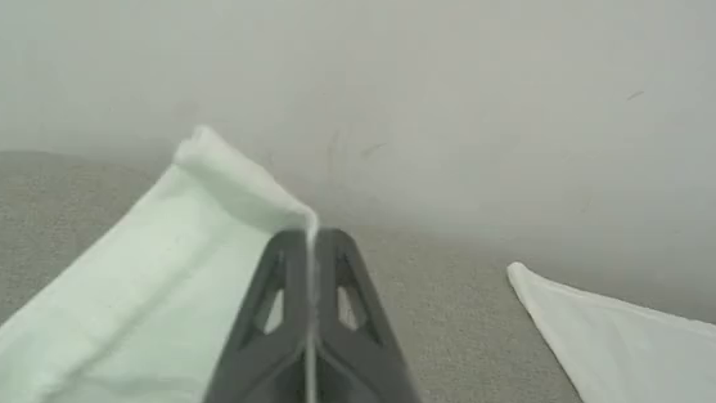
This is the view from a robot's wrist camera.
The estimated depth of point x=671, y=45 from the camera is 52 cm.
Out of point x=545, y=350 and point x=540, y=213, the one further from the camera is point x=540, y=213.
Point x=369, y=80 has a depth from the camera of 55 cm.
